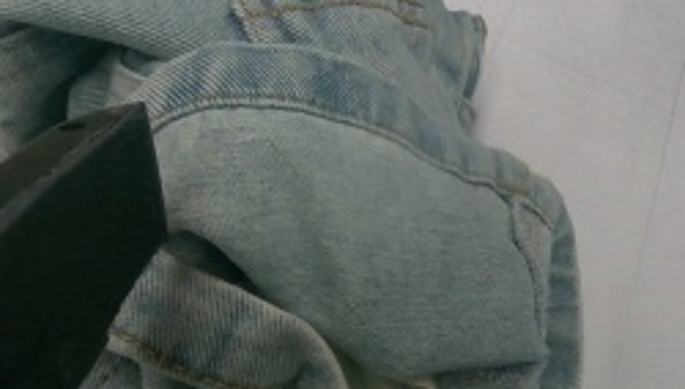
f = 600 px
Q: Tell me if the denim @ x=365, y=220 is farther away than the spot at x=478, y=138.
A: no
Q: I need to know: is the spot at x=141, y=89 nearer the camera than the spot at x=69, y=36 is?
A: yes
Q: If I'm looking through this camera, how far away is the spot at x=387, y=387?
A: 12.6 centimeters
